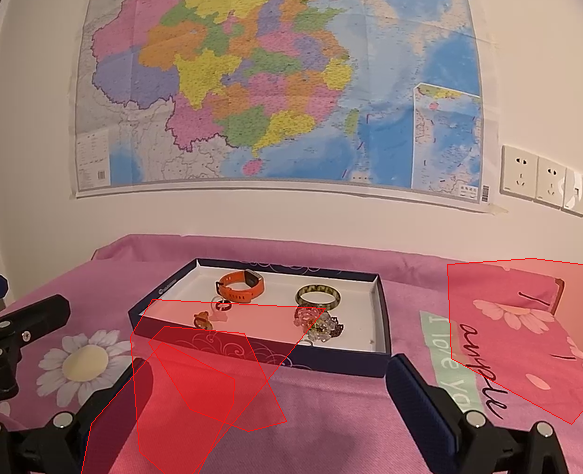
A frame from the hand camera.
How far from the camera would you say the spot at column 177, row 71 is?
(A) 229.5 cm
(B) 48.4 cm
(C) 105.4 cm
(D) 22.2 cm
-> B
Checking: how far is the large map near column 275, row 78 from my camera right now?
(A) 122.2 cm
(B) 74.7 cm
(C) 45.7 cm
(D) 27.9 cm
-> C
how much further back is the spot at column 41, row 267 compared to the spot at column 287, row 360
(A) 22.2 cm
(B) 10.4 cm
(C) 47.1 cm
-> C
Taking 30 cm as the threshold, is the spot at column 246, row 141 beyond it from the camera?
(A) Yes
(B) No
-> A
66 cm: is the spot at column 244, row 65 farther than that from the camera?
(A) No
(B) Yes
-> A
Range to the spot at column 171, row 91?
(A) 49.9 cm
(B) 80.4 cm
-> A
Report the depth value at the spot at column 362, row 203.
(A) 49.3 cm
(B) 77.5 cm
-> A
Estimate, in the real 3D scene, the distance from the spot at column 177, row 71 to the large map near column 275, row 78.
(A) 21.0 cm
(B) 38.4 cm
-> A
